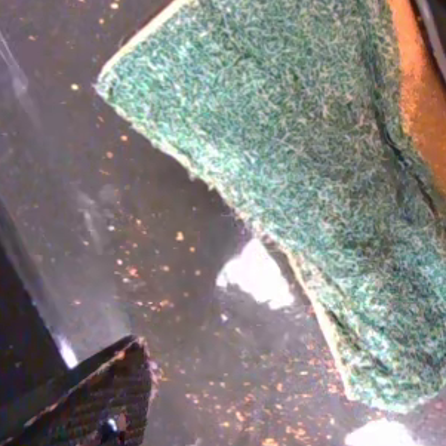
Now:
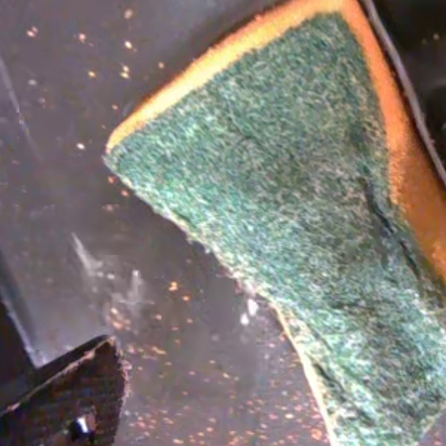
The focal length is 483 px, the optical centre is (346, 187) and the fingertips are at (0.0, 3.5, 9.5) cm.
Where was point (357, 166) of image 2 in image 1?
[368, 89]
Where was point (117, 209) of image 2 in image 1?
[117, 156]
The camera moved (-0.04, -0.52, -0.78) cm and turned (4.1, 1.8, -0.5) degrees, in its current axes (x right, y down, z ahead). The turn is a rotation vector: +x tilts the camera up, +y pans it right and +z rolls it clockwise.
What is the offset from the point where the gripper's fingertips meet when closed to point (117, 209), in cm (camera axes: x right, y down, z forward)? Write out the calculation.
Same point in image 1: (117, 156)
Lens distortion: small
With the camera's turn undone = (117, 156) rotated by (-4.1, -1.8, 0.5) degrees = (99, 188)
Disparity in y = 188 - 209 = -21 px
Pixels from centre = 188 - 187 = 1 px
Depth = (focal length · move down - pixels from centre · move ahead) / disparity = (483 · (-0.52) - 1 · (-0.78)) / (-21) = (-251.16 - (-0.78)) / (-21) = -250.38 / (-21) = 11.9 cm
Right of the camera = (x - centre x) · depth / focal length = (117 - 346) · 11.9 / 483 = -5.6 cm
Down from the camera = (y - centre y) · depth / focal length = (209 - 187) · 11.9 / 483 = 0.5 cm
Offset = (right, down, depth) - fingertips = (-5.6, 0.5, 11.9) - (0.0, 3.5, 9.5) = (-5.6, -3.0, 2.4) cm
Between the fingers? no
